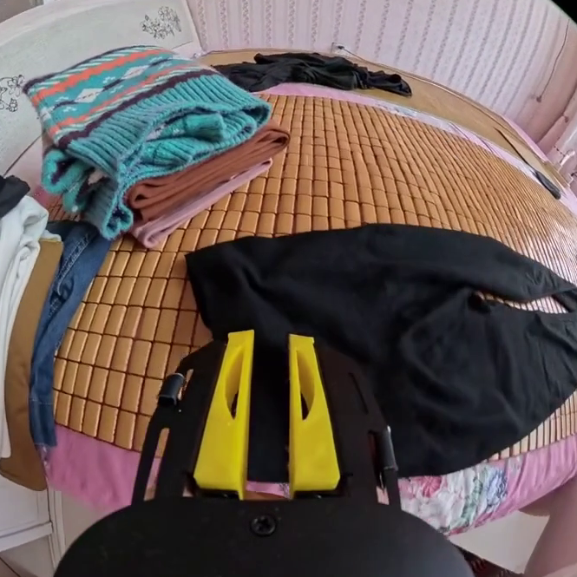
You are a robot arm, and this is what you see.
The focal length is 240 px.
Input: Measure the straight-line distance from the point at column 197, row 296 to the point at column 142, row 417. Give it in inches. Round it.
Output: 7 in
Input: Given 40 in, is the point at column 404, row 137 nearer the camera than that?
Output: yep
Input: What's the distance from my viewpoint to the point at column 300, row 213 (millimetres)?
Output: It's about 411 mm away.
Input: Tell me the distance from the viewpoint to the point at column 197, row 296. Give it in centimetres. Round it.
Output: It's 32 cm away.
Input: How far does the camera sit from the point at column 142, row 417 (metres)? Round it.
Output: Estimated at 0.24 m.
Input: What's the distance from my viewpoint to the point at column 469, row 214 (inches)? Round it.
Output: Estimated at 19 in.
